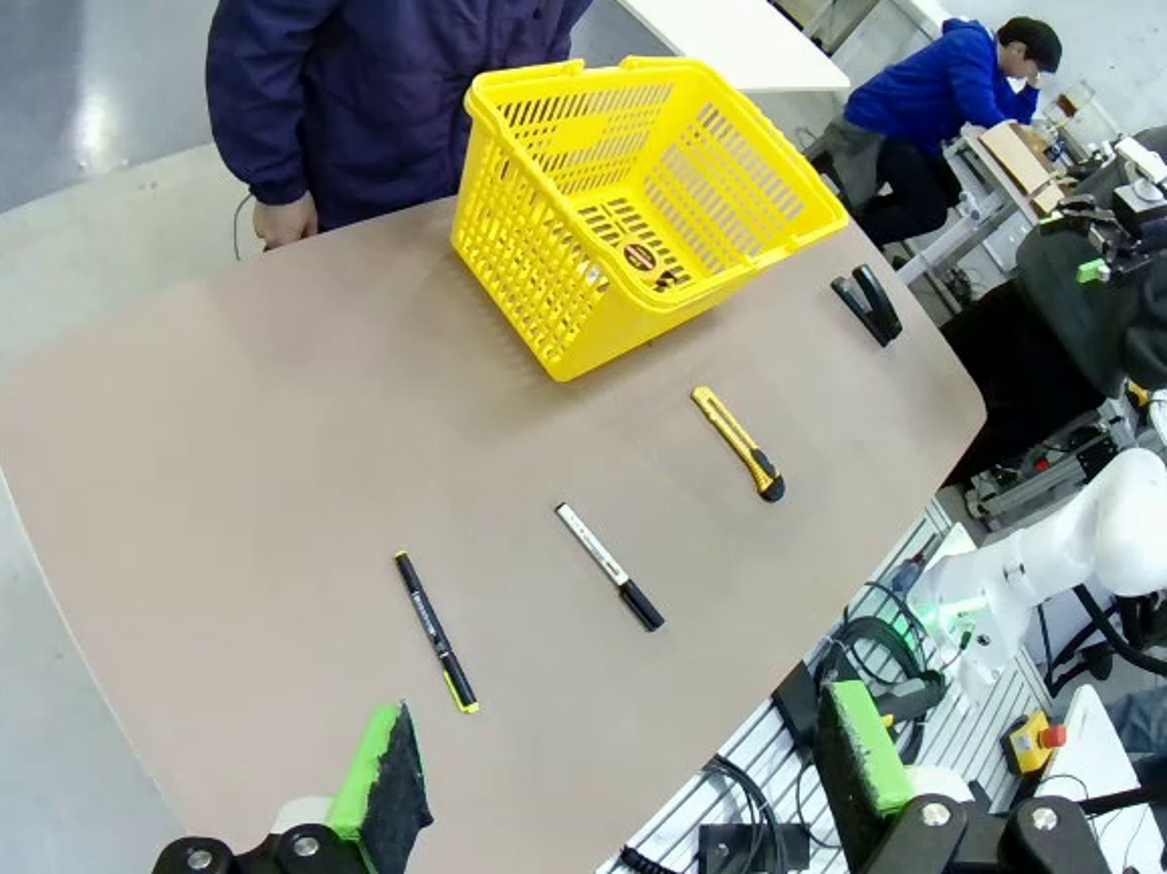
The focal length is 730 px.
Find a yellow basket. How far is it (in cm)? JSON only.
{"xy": [536, 253], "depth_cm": 58.5}
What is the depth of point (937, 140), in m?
2.05
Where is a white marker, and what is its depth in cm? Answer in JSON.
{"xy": [608, 566], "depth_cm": 62.6}
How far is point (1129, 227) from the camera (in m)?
0.65
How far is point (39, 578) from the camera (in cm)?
112.2
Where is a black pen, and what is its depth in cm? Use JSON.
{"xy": [435, 630], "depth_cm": 53.9}
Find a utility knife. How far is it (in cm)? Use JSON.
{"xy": [735, 443], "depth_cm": 75.0}
